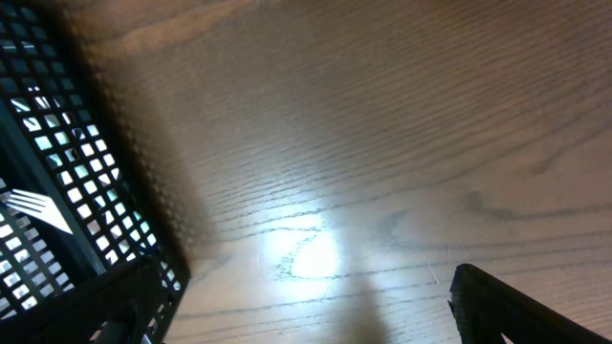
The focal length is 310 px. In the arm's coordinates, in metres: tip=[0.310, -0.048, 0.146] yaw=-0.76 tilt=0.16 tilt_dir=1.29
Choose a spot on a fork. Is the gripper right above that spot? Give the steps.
Fork: pixel (34, 204)
Spot straight below the gripper: (318, 157)
Gap right in the picture ≈ -0.242 m
Gap up in the picture ≈ -0.045 m
Picture right, in the arm's axes = (cos(yaw), sin(yaw)) = (cos(-0.76), sin(-0.76)) = (0.725, -0.689)
Picture up, in the arm's axes = (-sin(yaw), cos(yaw)) = (0.689, 0.725)
Move = gap right × picture right + gap up × picture up = -0.242 × (0.725, -0.689) + (-0.045) × (0.689, 0.725) = (-0.206, 0.134) m
New position = tip + move = (0.310, -0.048) + (-0.206, 0.134) = (0.104, 0.086) m
Length of the move = √((-0.206)² + 0.134²) = 0.246 m
Lined up (within 0.02 m)? 0.246 ≥ 0.02, so no
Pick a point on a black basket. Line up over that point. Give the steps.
Black basket: pixel (64, 159)
Spot straight below the gripper: (318, 157)
Gap right in the picture ≈ -0.162 m
Gap up in the picture ≈ 0.010 m
Picture right, in the arm's axes = (cos(yaw), sin(yaw)) = (cos(-0.76), sin(-0.76)) = (0.725, -0.689)
Picture up, in the arm's axes = (-sin(yaw), cos(yaw)) = (0.689, 0.725)
Move = gap right × picture right + gap up × picture up = -0.162 × (0.725, -0.689) + 0.010 × (0.689, 0.725) = (-0.111, 0.119) m
New position = tip + move = (0.310, -0.048) + (-0.111, 0.119) = (0.199, 0.071) m
Length of the move = √((-0.111)² + 0.119²) = 0.163 m
Already lined up (within 0.02 m)? 0.163 ≥ 0.02, so no
